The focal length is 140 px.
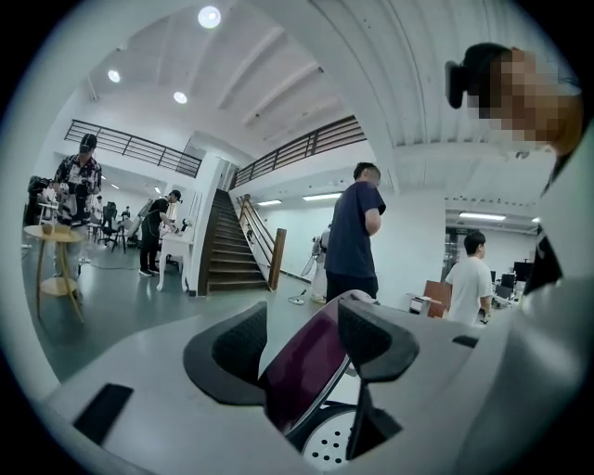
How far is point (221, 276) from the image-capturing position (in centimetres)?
228.0

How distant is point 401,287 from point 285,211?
392.0 centimetres

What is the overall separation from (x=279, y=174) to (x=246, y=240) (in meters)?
1.91

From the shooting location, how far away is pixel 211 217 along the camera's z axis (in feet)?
5.88

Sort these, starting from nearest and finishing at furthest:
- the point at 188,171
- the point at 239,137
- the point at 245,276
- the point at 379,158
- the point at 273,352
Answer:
1. the point at 273,352
2. the point at 379,158
3. the point at 245,276
4. the point at 188,171
5. the point at 239,137

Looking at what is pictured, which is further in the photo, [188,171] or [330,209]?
[188,171]

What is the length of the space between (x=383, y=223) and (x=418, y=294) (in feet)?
5.26

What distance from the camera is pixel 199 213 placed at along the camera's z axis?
5.995ft

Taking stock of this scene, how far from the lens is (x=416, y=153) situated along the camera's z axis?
54.52 inches

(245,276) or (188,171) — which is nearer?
(245,276)

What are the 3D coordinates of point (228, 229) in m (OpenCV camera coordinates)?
(-1.929, -0.163, 3.533)

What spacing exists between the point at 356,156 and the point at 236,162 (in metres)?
6.54

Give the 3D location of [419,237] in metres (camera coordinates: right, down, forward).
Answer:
(2.314, 0.046, 2.240)

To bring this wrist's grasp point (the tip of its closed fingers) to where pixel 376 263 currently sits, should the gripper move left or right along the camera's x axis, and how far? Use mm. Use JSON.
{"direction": "right", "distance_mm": 1587}

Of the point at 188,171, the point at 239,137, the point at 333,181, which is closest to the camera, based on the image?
the point at 333,181

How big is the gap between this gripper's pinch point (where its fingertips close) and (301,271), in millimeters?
3938

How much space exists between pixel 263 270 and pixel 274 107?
5.91 metres

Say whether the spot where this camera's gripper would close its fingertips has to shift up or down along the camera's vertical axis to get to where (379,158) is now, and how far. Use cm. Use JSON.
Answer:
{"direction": "up", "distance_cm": 112.4}

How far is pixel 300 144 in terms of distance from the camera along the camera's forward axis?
3155 mm

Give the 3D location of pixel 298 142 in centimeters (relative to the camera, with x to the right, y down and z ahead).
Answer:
(-4.7, -247.0, 329.3)

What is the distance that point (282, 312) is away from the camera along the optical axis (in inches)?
75.59

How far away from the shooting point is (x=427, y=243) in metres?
2.13

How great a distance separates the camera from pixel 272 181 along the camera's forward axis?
135.92 inches

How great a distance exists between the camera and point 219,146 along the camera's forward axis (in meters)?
5.29

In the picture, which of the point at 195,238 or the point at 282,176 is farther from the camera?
the point at 282,176

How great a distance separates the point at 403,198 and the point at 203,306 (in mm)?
3968

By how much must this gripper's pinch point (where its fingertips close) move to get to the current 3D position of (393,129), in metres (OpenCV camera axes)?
(1.170, -1.405, 1.209)
